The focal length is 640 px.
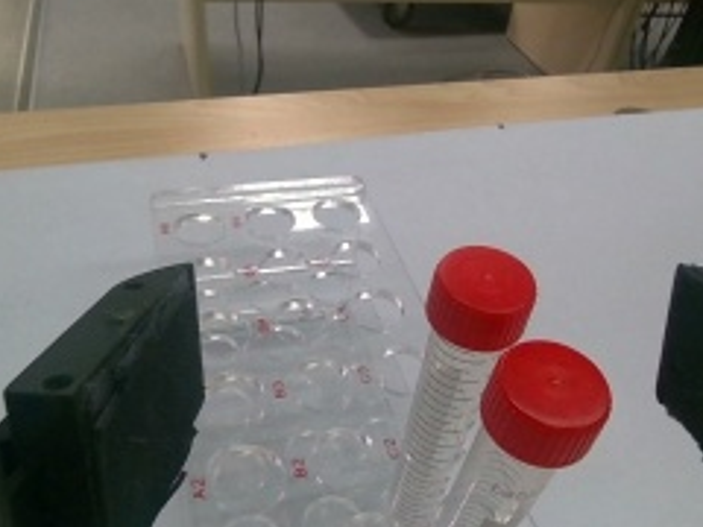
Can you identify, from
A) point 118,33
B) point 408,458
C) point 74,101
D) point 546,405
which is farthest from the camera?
point 118,33

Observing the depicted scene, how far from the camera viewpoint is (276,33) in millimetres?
2150

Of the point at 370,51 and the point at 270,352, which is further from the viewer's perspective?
the point at 370,51

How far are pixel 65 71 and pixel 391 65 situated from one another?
3.165 ft

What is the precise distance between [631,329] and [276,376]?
0.654 feet

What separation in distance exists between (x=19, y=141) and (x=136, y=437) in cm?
39.3

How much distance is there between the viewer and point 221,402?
168 millimetres

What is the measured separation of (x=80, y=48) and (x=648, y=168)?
76.62 inches

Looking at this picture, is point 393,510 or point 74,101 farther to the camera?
point 74,101

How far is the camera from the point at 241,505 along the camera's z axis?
146 millimetres

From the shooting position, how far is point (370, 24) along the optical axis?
7.503 feet

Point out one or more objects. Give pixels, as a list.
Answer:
- clear plastic rack (288, 382)

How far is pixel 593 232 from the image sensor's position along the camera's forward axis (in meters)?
0.357

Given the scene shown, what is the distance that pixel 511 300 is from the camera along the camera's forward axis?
0.403ft

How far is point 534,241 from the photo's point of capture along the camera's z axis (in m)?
0.345

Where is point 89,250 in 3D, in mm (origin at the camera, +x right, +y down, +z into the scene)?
(-126, -6, 308)

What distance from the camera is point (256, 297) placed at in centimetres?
19.8

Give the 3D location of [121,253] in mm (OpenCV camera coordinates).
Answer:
(-110, -5, 308)
